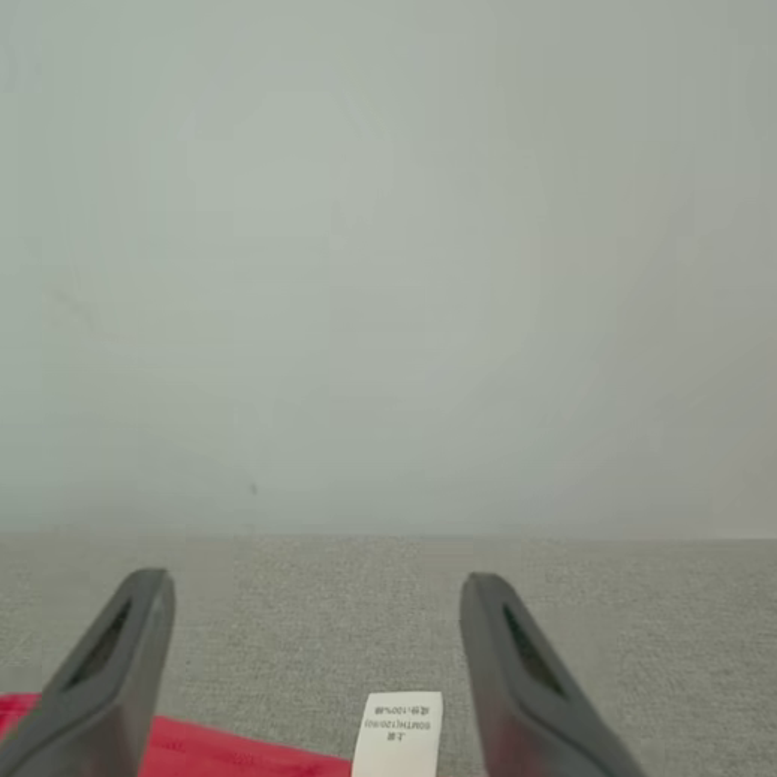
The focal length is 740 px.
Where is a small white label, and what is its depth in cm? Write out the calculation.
Pixel: (398, 737)
Edge pixels: (357, 737), (438, 745)
Apparent size = √((438 − 357)² + (745 − 737)²) = 81 px
True size ≈ 2.7 cm
Distance = focal length × true size ÷ apparent size = 740 × 2.7 ÷ 81 = 24.7 cm
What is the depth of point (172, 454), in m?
0.66
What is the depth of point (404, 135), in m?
0.50
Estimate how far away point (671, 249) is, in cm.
52.1
